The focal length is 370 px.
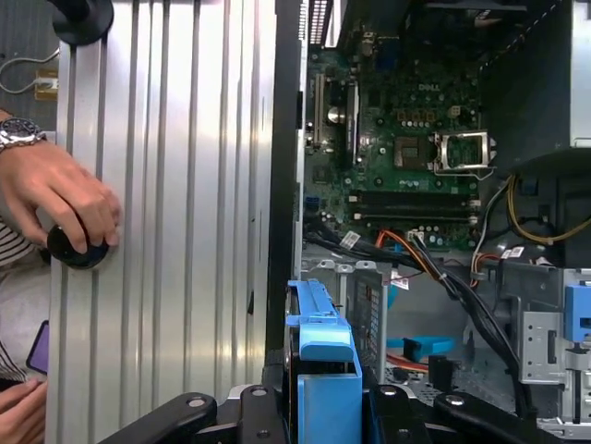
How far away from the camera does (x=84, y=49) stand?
47.5 cm

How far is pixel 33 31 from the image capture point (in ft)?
4.444

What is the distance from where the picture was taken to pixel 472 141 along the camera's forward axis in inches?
17.59

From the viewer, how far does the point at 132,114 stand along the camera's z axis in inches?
18.72

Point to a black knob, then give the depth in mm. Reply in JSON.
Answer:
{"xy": [77, 258], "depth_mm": 425}

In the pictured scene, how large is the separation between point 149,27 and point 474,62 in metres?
0.420

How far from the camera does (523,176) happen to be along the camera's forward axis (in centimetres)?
45.7

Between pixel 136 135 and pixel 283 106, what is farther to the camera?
pixel 136 135

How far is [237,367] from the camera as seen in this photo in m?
0.465

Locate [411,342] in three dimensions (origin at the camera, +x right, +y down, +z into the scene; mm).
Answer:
(86, 85, 267)

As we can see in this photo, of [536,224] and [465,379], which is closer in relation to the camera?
[465,379]

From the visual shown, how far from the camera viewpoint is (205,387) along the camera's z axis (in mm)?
463

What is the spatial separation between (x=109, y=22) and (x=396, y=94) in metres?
0.383

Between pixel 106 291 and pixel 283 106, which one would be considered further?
pixel 106 291

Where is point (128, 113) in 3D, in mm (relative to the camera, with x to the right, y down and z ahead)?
(-214, -147, 474)

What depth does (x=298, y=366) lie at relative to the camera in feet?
0.393

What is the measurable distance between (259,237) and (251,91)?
19.0cm
